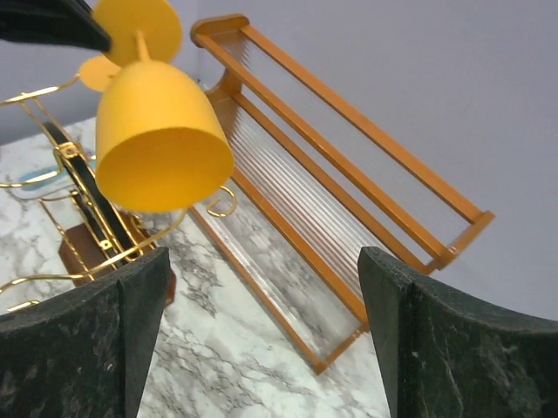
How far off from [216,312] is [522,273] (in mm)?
492

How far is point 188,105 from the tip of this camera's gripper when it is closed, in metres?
0.111

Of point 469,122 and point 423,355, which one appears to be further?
point 469,122

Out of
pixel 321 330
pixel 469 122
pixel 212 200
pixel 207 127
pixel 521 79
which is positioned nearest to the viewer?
pixel 207 127

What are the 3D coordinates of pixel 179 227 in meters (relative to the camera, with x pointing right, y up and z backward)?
(-0.193, -0.033, -0.654)

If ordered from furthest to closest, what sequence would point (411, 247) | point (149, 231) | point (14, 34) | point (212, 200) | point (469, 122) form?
point (212, 200), point (149, 231), point (411, 247), point (469, 122), point (14, 34)

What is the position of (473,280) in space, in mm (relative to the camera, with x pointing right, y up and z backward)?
(342, -124, -602)

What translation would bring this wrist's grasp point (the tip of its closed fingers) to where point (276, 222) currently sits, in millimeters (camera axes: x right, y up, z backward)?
(1, 1, -358)

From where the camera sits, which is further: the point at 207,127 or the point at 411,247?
the point at 411,247

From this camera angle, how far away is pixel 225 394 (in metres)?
0.501

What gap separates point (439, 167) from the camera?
1.829 feet

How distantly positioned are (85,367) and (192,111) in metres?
0.156

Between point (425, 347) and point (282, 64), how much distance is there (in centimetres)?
51.6

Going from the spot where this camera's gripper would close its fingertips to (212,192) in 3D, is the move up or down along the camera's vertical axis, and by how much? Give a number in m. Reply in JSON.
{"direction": "up", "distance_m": 0.031}

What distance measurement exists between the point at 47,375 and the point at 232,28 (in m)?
0.593

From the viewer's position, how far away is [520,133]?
0.450 m

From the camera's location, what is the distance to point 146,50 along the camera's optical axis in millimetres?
280

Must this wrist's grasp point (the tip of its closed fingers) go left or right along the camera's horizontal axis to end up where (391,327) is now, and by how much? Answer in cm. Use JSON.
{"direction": "right", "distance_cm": 4.2}

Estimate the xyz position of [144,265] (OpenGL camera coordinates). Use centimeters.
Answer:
(-4.7, -1.9, -11.9)

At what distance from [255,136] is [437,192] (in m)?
0.372

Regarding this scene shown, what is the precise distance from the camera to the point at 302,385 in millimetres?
529

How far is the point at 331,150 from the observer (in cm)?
42.5

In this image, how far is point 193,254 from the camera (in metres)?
0.626

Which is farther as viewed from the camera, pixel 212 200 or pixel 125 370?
pixel 212 200

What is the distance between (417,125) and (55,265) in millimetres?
638

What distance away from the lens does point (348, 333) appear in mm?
592

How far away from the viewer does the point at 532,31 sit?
1.299ft
